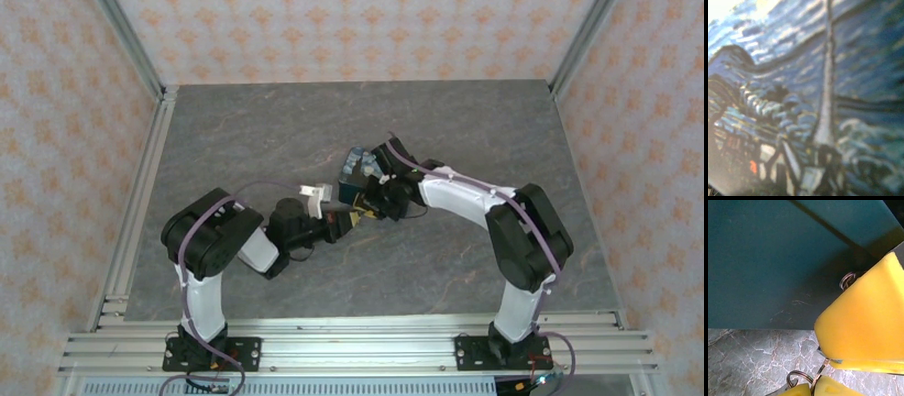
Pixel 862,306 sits seven centimetres from the camera.
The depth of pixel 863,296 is seven centimetres.
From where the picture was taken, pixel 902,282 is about seven centimetres away.
